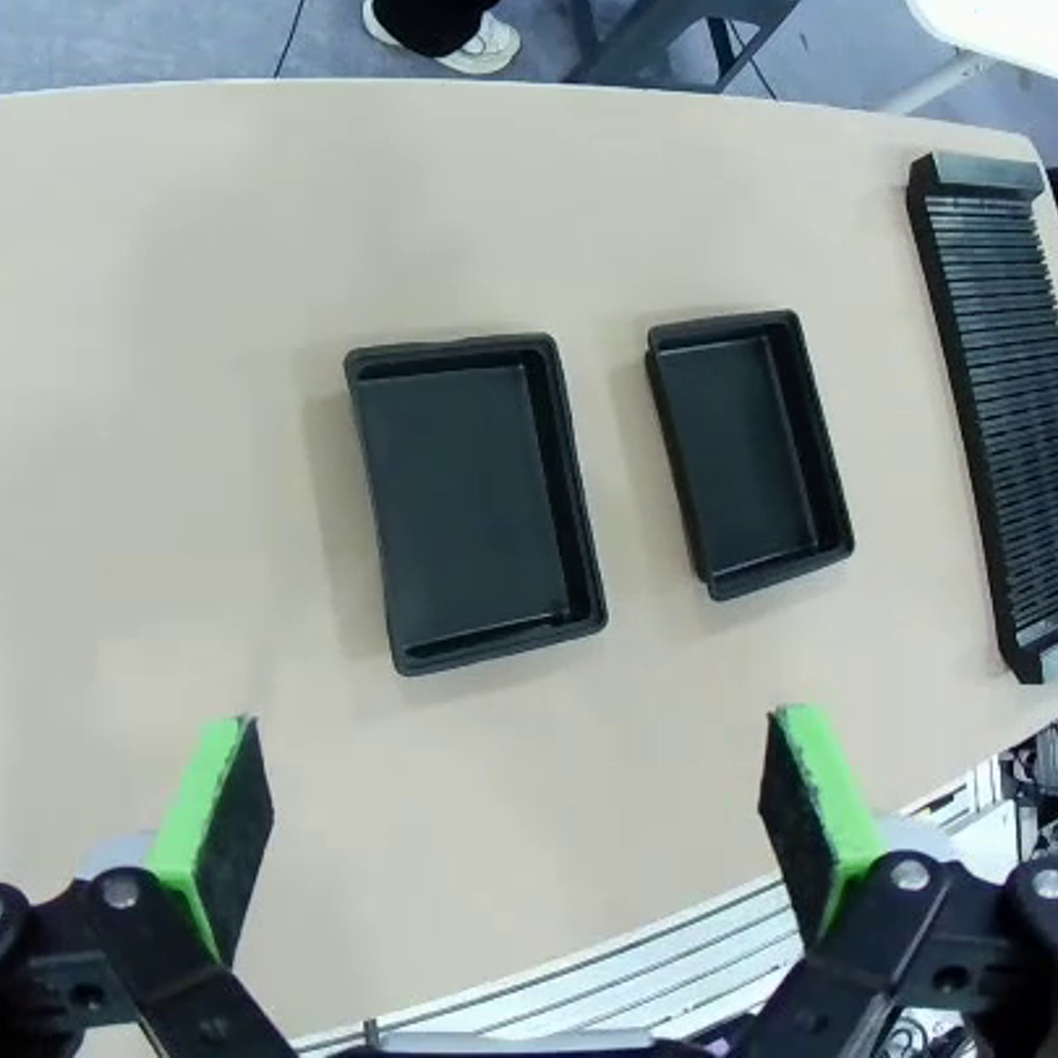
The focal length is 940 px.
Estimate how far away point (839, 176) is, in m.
0.762
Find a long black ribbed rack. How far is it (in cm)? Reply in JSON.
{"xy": [1056, 612], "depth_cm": 77.0}
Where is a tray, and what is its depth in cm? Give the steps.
Location: (466, 424)
Edges: (446, 343), (503, 654)
Apparent size = √((503 − 446)² + (654 − 343)²) = 316 px
Physical size ≈ 18.9 cm
Distance from the camera = focal length × physical size ÷ apparent size = 940 × 18.9 ÷ 316 = 56.2 cm
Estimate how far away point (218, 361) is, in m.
0.534
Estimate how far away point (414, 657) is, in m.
0.534
